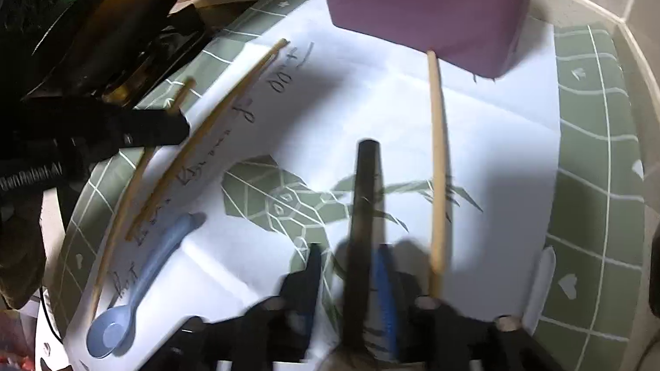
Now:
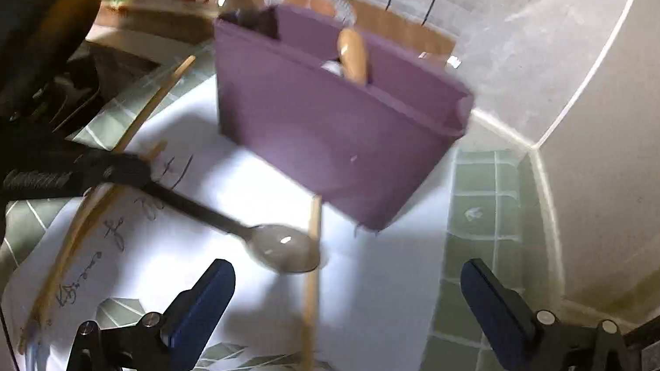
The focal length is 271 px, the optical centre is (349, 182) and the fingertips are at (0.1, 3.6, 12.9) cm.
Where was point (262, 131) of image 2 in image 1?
[371, 9]
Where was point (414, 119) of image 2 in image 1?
out of view
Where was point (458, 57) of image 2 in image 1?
out of view
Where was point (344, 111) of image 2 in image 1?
out of view
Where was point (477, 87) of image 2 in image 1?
out of view
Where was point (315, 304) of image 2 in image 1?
[443, 133]
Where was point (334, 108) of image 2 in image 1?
out of view
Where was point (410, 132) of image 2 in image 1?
out of view
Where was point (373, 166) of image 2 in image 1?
[472, 4]
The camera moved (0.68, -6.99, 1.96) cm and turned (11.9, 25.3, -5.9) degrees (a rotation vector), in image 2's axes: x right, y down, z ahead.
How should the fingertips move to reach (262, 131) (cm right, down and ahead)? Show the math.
In image 1: (371, 9)
Lens distortion: too large to triangulate
Depth by eye ≈ 19.4 cm
Right of the camera ≈ -6.6 cm
Down from the camera ≈ -3.8 cm
Offset = (right, down, depth) − fingertips = (-6.6, -3.8, 19.4) − (0.1, 3.6, 12.9) = (-6.7, -7.4, 6.5) cm
Between the fingers? no
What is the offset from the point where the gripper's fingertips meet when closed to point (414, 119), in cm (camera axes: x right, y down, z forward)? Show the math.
In image 1: out of view, so can't triangulate
Depth by eye ≈ 13.2 cm
Right of the camera ≈ 3.3 cm
Down from the camera ≈ -3.2 cm
Offset = (right, down, depth) − fingertips = (3.3, -3.2, 13.2) − (0.1, 3.6, 12.9) = (3.2, -6.8, 0.3) cm
Between the fingers? no
